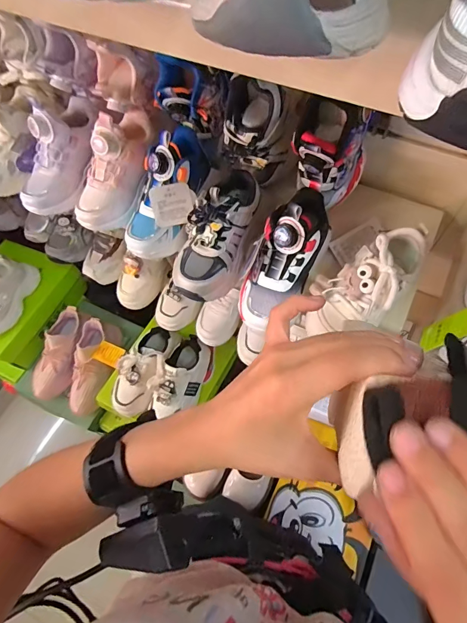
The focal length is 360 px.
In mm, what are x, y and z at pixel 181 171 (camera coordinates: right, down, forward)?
(-65, -182, 459)

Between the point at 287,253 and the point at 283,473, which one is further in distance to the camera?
the point at 287,253

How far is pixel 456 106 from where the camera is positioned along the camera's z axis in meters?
0.113

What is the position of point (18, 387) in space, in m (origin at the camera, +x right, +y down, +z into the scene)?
(-0.483, 0.168, 0.871)

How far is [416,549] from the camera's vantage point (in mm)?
128

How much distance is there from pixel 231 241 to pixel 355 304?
6.65 inches

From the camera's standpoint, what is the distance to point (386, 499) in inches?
5.48

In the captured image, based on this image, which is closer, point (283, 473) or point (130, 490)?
point (283, 473)

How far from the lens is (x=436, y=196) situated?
1.575 feet

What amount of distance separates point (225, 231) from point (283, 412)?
0.288 m

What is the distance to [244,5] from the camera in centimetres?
12.8

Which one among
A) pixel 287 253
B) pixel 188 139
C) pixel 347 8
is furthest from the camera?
pixel 188 139

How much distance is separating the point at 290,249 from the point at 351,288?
0.083 meters

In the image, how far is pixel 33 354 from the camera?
0.855m

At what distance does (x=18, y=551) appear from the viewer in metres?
0.253

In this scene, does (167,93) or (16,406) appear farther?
(16,406)

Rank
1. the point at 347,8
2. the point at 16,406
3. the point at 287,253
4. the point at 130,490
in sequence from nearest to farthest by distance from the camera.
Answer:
the point at 347,8
the point at 130,490
the point at 287,253
the point at 16,406

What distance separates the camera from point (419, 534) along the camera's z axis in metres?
0.128

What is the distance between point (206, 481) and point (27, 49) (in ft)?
2.522

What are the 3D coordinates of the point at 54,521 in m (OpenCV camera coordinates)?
(-0.120, 0.142, 0.265)

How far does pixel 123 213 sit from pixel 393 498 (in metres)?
0.497

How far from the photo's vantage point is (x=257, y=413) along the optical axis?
0.641 ft

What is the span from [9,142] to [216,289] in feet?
1.258
